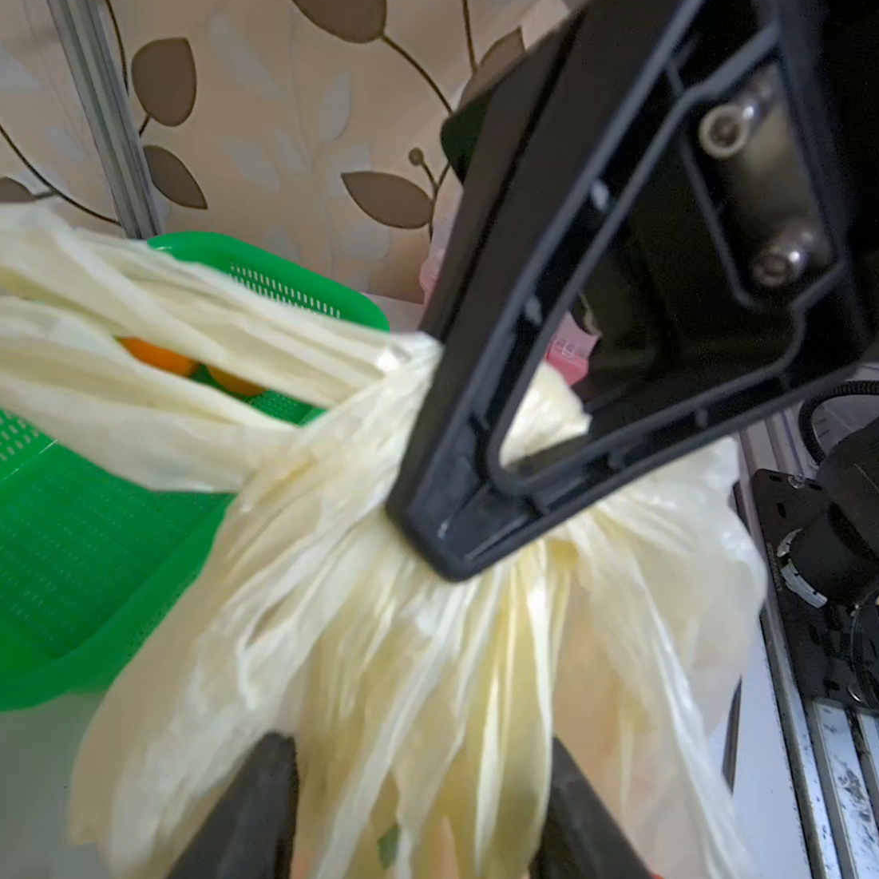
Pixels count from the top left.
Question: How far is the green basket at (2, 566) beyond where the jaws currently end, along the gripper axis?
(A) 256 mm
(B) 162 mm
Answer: A

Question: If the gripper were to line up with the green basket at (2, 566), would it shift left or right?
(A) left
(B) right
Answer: A

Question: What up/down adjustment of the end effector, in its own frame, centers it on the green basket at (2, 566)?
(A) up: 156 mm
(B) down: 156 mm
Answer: B

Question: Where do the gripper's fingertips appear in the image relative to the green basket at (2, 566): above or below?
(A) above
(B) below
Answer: B

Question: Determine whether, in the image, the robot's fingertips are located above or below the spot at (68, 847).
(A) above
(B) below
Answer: A

